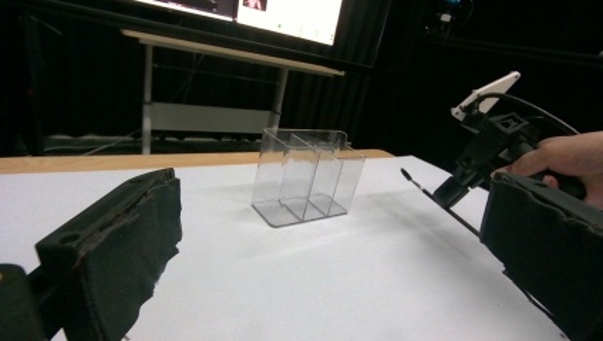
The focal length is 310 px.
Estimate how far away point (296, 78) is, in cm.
241.0
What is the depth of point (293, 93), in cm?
245.4
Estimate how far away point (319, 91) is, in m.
2.574
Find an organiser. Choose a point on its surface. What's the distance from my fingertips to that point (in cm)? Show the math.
Where the fingertips would meet: at (327, 191), depth ≈ 11.4 cm
Organiser: at (310, 166), depth ≈ 35.0 cm
Forward = object depth - fingertip depth = 35.0 - 11.4 = 23.6 cm
Right of the fingertips ≈ 0.1 cm
Down from the fingertips ≈ -1.2 cm
Straight-line distance = sqrt(forward^2 + right^2 + down^2) = sqrt(23.6^2 + 0.1^2 + (-1.2)^2) = 23.6 cm
